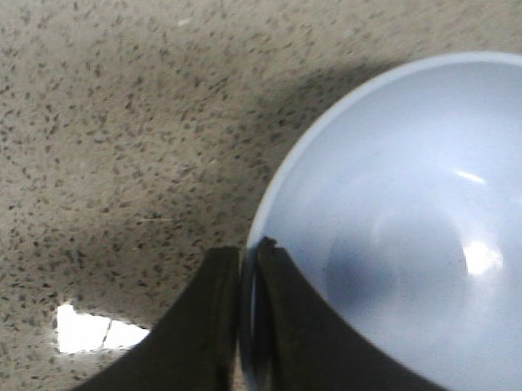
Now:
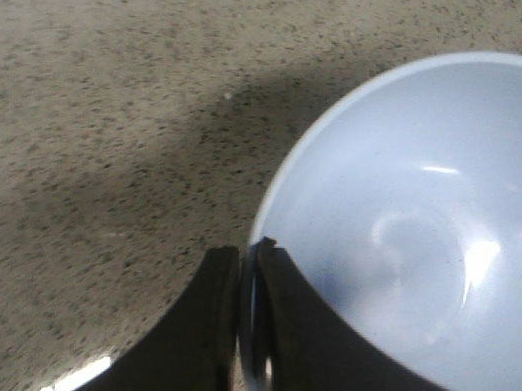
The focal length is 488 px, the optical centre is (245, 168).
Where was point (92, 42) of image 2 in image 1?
out of view
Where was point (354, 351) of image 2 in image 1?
on the gripper
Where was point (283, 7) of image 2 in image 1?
out of view
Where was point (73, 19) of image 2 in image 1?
out of view
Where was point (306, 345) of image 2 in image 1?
on the gripper
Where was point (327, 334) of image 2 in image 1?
on the gripper
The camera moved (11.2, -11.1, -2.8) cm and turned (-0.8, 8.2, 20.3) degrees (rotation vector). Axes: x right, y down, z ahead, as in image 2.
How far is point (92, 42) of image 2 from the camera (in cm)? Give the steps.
In image 1: out of view, so can't triangulate
Estimated depth ≈ 24.1 cm
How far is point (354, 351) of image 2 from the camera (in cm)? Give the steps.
In image 1: it moves with the camera, so can't triangulate
Estimated depth ≈ 7.5 cm
